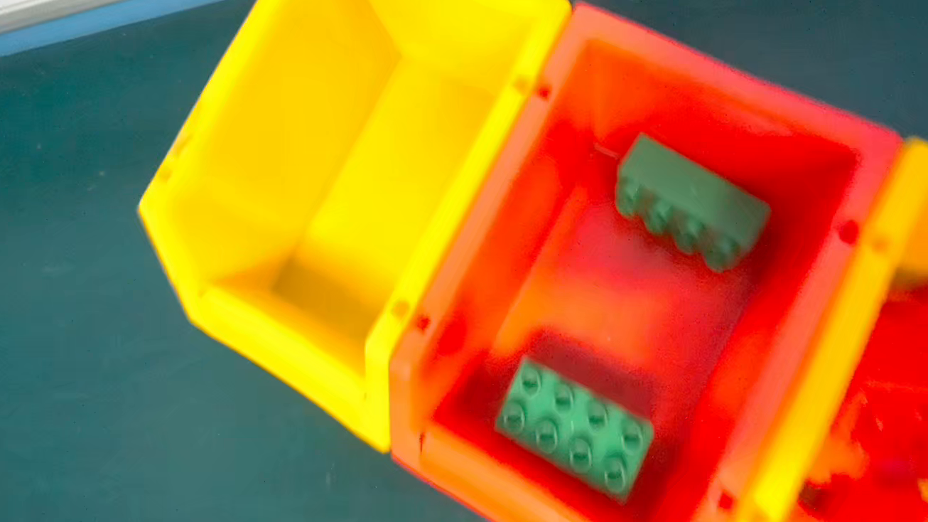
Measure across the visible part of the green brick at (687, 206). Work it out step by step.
Physical span: about 6.4 cm
Opposite edges: (620, 167), (753, 244)
Span in the image = sqrt((753 - 620)^2 + (244 - 167)^2) = 154 px
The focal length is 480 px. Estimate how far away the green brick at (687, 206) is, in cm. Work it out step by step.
Distance = focal length * physical span / span in the image = 480 * 6.4 / 154 = 19.9 cm
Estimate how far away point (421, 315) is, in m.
0.166
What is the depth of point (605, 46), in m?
0.174
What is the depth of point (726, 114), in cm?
17.2
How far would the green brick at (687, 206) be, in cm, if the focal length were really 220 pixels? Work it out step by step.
Distance = focal length * physical span / span in the image = 220 * 6.4 / 154 = 9.1 cm
